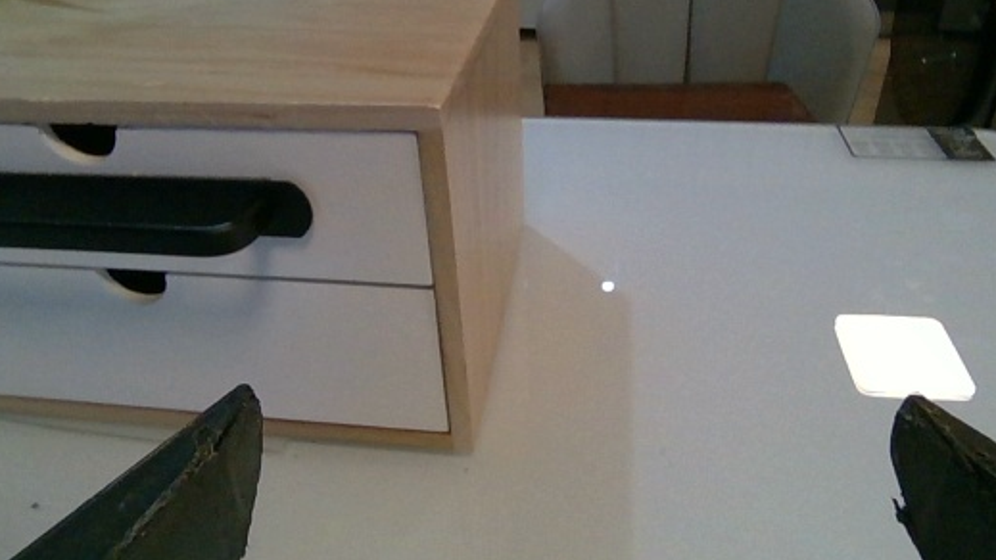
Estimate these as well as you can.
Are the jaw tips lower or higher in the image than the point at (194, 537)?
higher
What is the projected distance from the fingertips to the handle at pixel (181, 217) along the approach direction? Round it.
22 cm
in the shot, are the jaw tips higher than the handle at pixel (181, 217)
no
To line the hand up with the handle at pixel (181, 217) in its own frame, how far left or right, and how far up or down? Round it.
left: 15 cm, down: 9 cm
